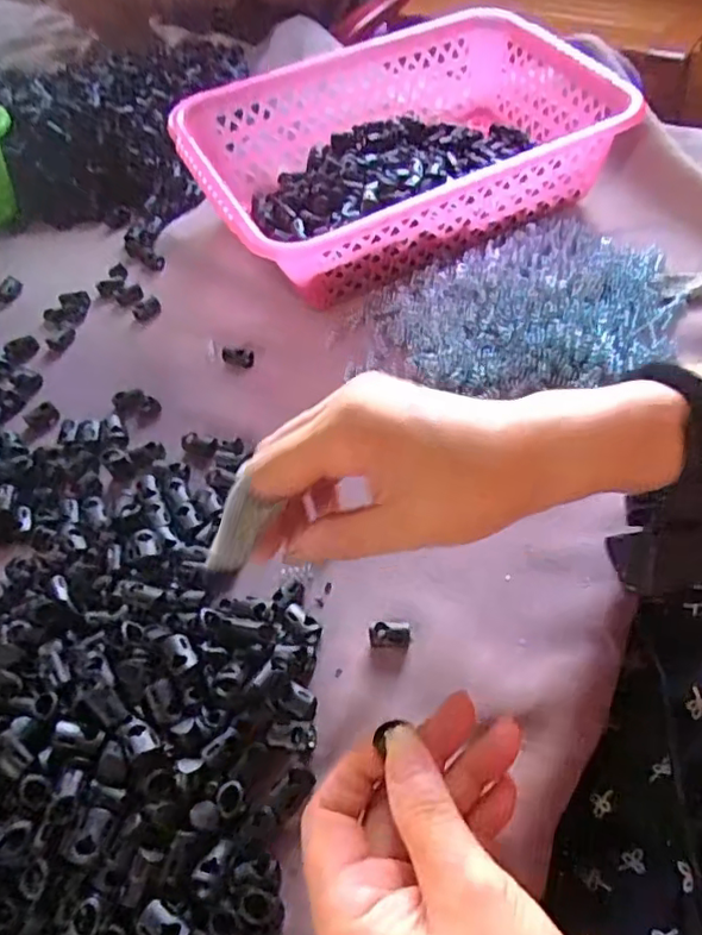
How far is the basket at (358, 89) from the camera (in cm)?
52.7
